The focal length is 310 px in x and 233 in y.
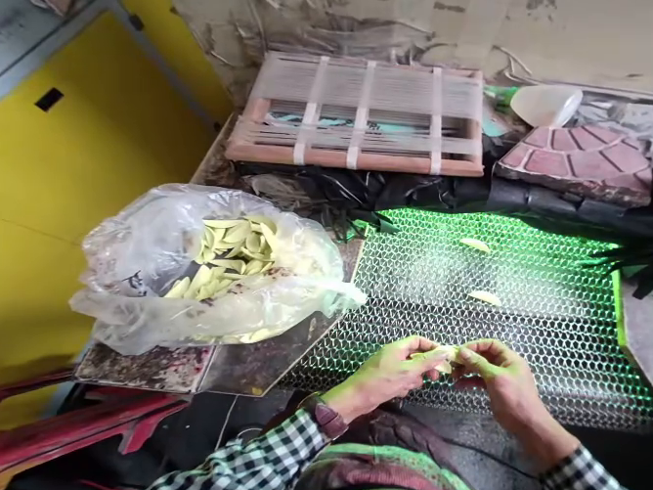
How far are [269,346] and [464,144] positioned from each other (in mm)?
436

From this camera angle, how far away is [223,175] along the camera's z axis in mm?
584

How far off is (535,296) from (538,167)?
0.274 meters

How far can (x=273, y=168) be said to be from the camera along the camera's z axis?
0.424 m

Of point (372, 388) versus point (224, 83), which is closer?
point (372, 388)

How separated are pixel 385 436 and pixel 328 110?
0.629 meters

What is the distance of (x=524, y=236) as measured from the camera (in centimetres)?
48.8

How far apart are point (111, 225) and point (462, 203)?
0.429m

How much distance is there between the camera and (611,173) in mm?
308

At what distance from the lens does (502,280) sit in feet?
1.505

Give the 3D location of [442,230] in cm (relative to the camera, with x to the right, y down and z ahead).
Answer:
(20.6, -3.5, 51.9)

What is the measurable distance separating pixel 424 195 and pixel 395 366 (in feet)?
0.889

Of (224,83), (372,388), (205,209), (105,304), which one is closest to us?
(372,388)

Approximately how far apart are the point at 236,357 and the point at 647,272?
1.928 feet

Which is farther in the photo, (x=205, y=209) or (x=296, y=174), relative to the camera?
(x=205, y=209)

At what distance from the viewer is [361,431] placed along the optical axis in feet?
1.488

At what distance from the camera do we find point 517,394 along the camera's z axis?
0.271m

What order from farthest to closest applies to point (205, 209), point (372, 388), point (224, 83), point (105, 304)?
point (224, 83) → point (205, 209) → point (105, 304) → point (372, 388)

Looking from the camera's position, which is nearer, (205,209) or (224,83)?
(205,209)

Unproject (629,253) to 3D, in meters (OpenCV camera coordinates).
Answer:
(0.420, 0.012, 0.340)

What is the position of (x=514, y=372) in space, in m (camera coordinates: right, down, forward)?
(0.209, 0.190, 0.292)

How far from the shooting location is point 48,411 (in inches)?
49.68

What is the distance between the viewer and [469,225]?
514 mm
